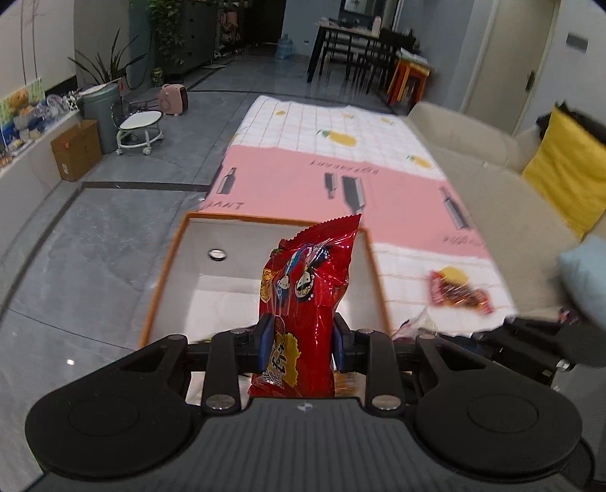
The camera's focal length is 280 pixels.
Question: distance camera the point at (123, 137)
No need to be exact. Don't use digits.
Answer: one hundred thirty-one centimetres

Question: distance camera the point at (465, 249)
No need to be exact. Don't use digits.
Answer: fifty-one centimetres

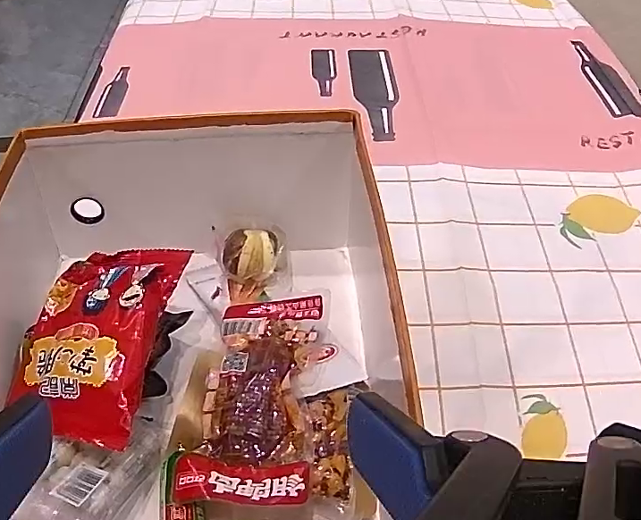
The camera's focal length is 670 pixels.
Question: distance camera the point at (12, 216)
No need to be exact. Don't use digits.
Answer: thirty-seven centimetres

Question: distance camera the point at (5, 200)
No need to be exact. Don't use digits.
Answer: thirty-six centimetres

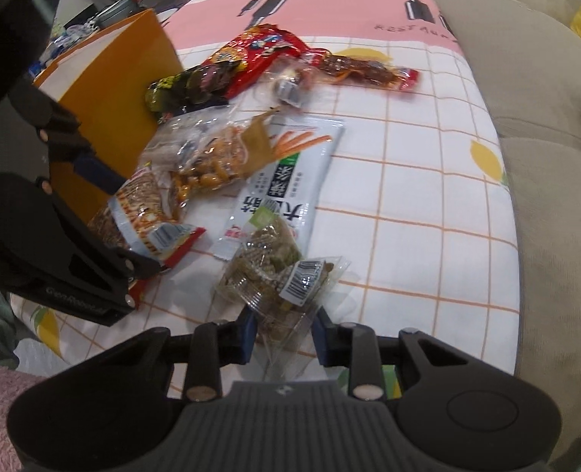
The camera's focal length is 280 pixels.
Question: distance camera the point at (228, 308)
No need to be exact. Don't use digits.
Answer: eighteen centimetres

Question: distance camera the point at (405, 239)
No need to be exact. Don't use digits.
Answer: eighteen centimetres

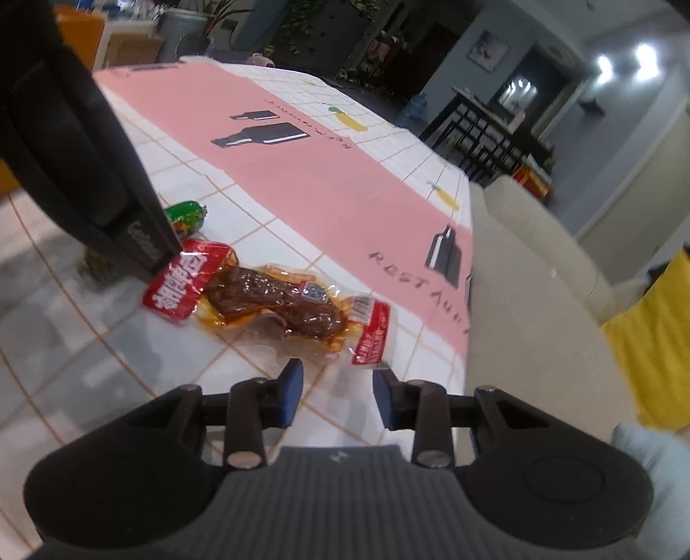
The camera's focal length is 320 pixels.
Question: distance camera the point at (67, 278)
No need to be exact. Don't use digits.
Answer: thirteen centimetres

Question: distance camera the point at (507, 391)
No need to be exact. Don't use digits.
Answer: twenty-eight centimetres

